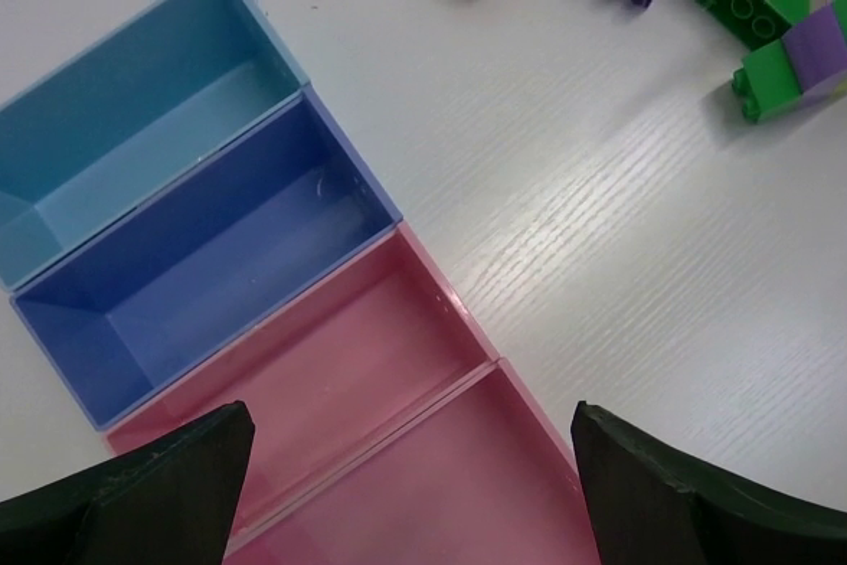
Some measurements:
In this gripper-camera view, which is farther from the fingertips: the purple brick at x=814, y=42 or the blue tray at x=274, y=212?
the purple brick
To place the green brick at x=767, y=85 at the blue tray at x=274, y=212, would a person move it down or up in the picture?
down
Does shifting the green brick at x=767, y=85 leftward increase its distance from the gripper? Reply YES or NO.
NO
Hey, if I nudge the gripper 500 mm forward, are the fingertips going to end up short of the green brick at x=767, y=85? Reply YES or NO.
NO
